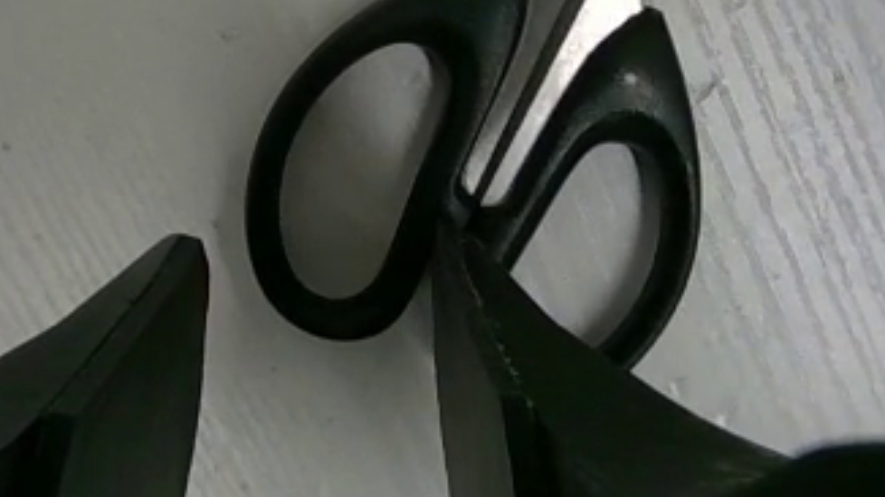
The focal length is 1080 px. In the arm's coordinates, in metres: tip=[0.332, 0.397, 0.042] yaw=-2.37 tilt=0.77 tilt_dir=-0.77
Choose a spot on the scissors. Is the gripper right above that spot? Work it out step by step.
Scissors: pixel (576, 80)
Where the gripper would land: (323, 238)
Offset right in the picture ≈ 0.036 m
Offset up in the picture ≈ 0.025 m
Picture right, in the arm's axes = (cos(yaw), sin(yaw)) = (cos(-2.37), sin(-2.37)) = (-0.717, -0.697)
Picture up, in the arm's axes = (-sin(yaw), cos(yaw)) = (0.697, -0.717)
Move = offset right · picture right + offset up · picture up = 0.036 · (-0.717, -0.697) + 0.025 · (0.697, -0.717) = (-0.008, -0.043) m
Target = tip + move = (0.332, 0.397) + (-0.008, -0.043) = (0.324, 0.354) m
Length of the move = √((-0.008)² + (-0.043)²) = 0.044 m
Lined up (within 0.02 m)? 0.044 ≥ 0.02, so no
